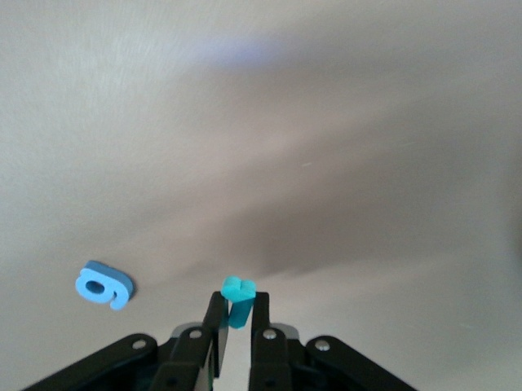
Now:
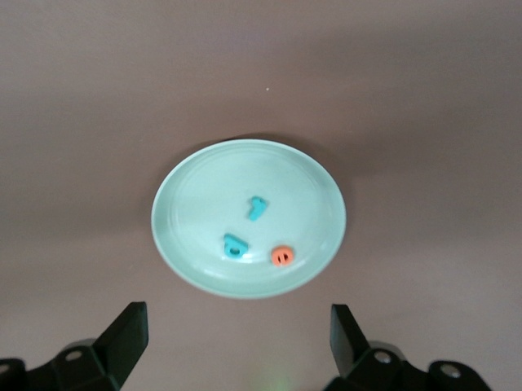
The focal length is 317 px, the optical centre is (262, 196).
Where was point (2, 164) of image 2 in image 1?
[304, 172]
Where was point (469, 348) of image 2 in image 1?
out of view
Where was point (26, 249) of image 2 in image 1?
[302, 323]
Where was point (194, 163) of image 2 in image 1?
out of view
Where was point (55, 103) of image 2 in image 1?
[433, 27]
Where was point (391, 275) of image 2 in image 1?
out of view
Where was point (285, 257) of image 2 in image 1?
out of view
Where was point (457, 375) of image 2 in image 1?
on the gripper
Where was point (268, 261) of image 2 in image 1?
out of view
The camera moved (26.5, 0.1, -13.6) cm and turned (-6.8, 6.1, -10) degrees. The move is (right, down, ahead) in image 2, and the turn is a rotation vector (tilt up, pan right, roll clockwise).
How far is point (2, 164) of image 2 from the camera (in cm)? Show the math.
Match in image 1: (304, 172)
Lens distortion: small
Without the rotation = (304, 172) rotated by (6.8, -6.1, 10) degrees = (277, 139)
Shift in x = 277 − 2 = 275 px
Pixels from centre = 277 − 262 = 15 px
Depth = (focal length × move right − pixels from centre × move ahead) ÷ shift = (317 × 26.5 − 15 × (-13.6)) ÷ 275 = (8400.5 − (-204)) ÷ 275 = 8604.5 ÷ 275 = 31.3 cm
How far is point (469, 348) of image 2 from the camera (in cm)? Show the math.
Match in image 1: out of view, so can't triangulate
Depth by eye ≈ 48.4 cm
